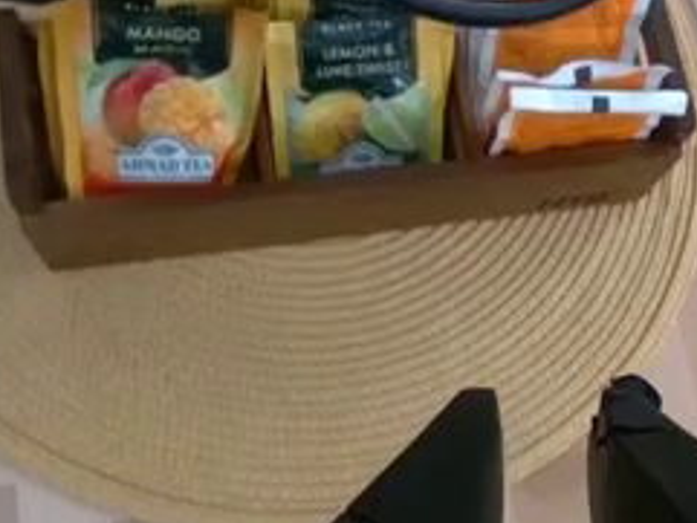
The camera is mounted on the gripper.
Q: Is the separation between the spot at pixel x=146, y=223 and the camera under 8.6in? Answer in JSON.
A: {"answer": false}
Q: For this image, determine the depth of the spot at pixel x=296, y=278. (Unit: inches) Answer in JSON.
A: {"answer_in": 14.8}
Q: Give me the depth of the spot at pixel x=695, y=446. (Unit: inches) Answer in JSON.
A: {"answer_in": 3.3}
